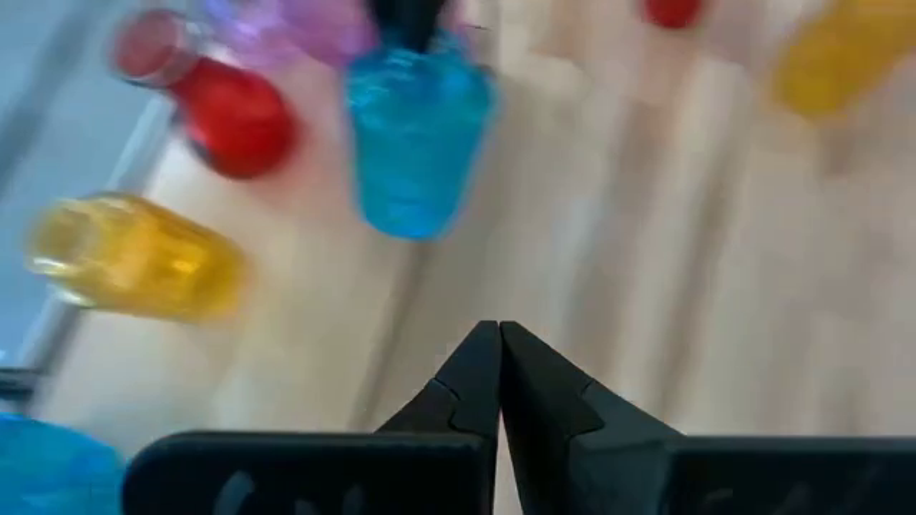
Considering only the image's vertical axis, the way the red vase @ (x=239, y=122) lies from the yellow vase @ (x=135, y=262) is up.
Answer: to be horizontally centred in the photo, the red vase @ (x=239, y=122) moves right.
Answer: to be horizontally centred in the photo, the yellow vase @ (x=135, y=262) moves right.
